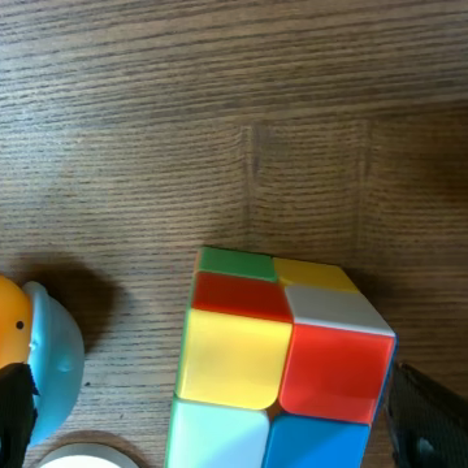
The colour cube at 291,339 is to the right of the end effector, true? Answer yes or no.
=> Yes
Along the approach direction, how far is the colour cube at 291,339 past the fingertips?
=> 0.8 cm
